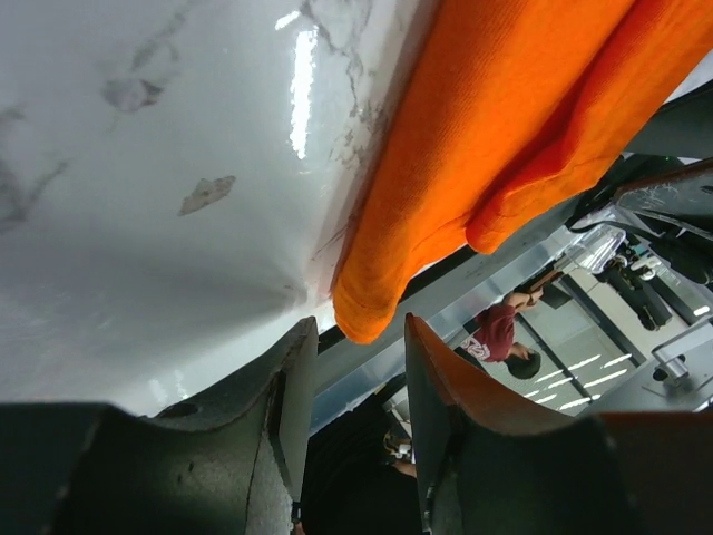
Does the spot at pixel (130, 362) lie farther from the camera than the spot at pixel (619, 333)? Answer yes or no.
No.
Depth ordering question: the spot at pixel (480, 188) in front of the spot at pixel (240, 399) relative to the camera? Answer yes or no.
No.
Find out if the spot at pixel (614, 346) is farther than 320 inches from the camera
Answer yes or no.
No.
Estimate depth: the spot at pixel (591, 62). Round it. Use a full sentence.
The z-distance from the camera to the spot at pixel (591, 62) is 5 inches.
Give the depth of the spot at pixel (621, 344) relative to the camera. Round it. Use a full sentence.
The depth of the spot at pixel (621, 344) is 133 inches.
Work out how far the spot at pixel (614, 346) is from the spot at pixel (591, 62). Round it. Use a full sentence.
Between the spot at pixel (614, 346) and the spot at pixel (591, 62), the distance is 154 inches.
